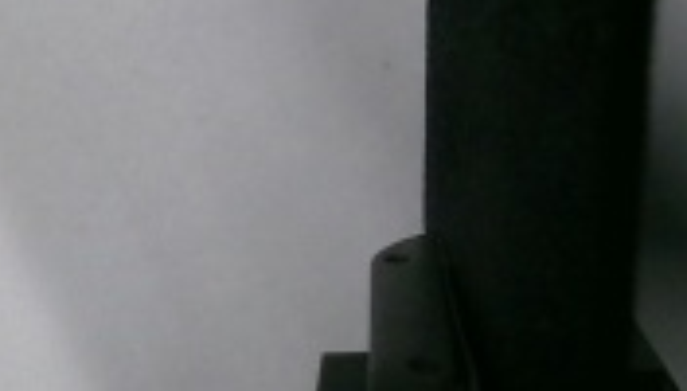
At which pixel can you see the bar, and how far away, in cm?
[540,170], 6.8 cm

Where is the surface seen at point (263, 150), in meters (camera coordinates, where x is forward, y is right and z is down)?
(0.132, -0.012, -0.007)

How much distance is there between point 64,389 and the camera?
0.125 m

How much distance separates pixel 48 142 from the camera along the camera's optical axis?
0.135 metres

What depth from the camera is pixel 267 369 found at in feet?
0.403

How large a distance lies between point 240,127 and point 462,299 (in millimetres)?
58

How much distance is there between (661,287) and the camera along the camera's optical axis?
0.123 m

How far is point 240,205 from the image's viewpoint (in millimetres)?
130

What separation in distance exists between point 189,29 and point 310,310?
50 mm

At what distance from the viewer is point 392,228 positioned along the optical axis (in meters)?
0.127

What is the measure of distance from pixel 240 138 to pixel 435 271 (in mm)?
49

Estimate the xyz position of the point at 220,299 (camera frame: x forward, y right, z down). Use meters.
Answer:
(0.126, -0.018, 0.015)

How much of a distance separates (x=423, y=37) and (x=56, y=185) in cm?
6.1

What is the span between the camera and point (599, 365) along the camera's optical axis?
68mm

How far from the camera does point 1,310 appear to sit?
0.129 m
